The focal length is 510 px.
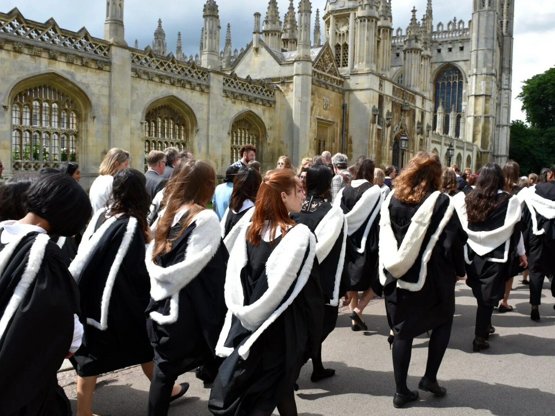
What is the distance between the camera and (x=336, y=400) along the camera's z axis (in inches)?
165

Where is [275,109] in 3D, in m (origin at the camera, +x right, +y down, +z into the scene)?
(-0.10, -3.89, 20.39)

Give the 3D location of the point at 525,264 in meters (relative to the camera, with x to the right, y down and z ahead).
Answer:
(2.81, 0.64, 5.97)

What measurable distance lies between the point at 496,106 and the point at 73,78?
5680 cm

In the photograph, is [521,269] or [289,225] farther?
[521,269]

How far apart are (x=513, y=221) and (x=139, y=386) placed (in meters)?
4.05

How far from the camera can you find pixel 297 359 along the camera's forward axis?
2.92 meters

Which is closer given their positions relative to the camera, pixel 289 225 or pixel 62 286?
pixel 62 286

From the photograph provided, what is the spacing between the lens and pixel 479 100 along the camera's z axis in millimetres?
57637

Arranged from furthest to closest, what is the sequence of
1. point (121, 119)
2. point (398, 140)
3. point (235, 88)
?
1. point (398, 140)
2. point (235, 88)
3. point (121, 119)

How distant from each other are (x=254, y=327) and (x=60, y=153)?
11.6 meters

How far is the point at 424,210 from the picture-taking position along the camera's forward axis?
4.16 m

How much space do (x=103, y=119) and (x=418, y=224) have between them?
449 inches

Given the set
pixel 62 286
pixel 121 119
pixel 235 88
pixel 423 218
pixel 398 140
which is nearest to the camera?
pixel 62 286

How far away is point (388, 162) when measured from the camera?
25.0 metres

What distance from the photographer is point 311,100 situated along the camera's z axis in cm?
2103

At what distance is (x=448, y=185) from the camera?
6896mm

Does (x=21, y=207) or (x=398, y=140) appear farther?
(x=398, y=140)

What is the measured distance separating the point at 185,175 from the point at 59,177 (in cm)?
116

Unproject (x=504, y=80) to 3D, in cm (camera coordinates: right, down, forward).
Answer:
(2832, -1596, 6553)

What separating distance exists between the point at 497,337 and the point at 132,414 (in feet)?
14.0

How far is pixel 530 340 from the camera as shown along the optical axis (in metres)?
5.97

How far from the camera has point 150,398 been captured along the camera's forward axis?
3.21 meters
